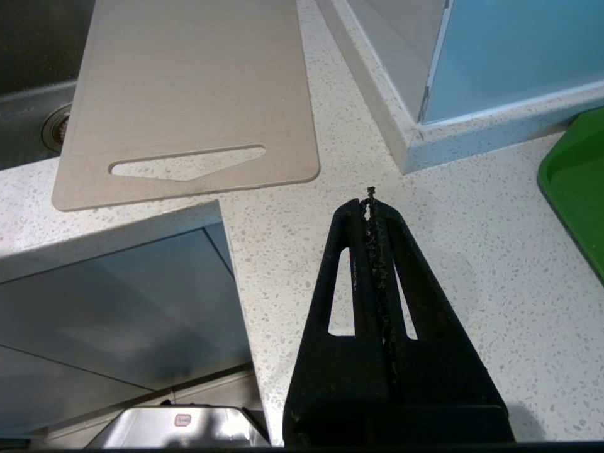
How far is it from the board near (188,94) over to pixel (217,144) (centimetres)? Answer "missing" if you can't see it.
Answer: 7.5 centimetres
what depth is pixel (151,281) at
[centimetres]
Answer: 46.3 centimetres
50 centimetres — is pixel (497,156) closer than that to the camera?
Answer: Yes
